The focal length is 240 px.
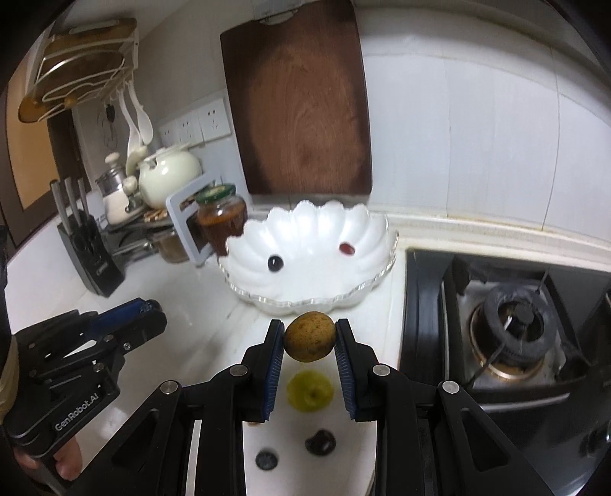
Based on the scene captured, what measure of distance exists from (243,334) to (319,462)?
20.3 centimetres

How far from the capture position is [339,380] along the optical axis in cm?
24.4

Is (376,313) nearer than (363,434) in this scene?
No

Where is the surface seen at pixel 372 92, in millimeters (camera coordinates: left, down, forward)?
(-110, -293, 317)

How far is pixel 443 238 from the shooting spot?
0.42 meters

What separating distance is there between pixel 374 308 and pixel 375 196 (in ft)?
0.77

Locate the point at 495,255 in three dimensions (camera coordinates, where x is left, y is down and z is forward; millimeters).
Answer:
(-370, -15, 360)

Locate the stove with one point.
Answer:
(512,328)

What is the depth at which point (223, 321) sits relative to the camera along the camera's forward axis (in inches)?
13.46

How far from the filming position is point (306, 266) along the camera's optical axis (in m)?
0.41

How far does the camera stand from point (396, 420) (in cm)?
4.9

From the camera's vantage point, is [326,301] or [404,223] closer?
[326,301]

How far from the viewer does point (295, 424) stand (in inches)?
8.09

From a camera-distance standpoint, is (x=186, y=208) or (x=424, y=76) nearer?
(x=424, y=76)

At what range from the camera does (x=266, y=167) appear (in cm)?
44.8

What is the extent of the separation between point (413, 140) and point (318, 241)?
0.878 feet

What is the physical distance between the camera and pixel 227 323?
1.108 feet

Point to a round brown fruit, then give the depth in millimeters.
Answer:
(310, 336), 106 millimeters

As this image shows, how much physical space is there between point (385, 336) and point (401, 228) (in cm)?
25.0
